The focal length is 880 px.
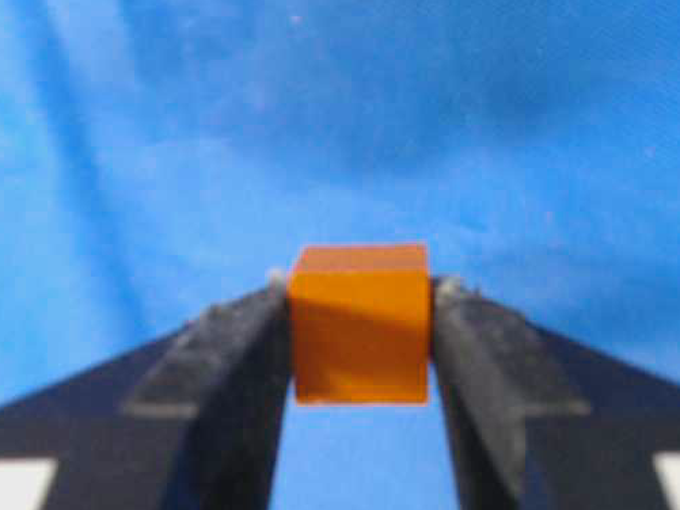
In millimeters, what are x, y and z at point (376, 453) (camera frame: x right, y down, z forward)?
(10, 54, 240)

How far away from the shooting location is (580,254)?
225 millimetres

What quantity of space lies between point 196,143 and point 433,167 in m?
0.062

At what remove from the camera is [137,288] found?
241 mm

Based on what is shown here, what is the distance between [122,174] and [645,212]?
136 millimetres

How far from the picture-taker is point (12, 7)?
233mm

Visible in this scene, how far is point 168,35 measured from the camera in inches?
9.00

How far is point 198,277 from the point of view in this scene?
238 mm

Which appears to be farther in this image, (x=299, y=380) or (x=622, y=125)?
(x=622, y=125)

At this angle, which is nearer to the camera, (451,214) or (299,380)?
(299,380)

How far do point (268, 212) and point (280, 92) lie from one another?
0.031 m

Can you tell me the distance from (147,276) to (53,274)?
0.086 ft

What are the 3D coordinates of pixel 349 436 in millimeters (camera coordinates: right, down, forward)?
(3, 50, 240)

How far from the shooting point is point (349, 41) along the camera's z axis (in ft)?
0.733

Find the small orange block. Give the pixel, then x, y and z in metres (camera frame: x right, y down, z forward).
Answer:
[360, 323], at (0.004, 0.012, 0.153)

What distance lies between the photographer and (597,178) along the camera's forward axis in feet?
0.726

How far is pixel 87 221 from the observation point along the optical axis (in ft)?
0.785
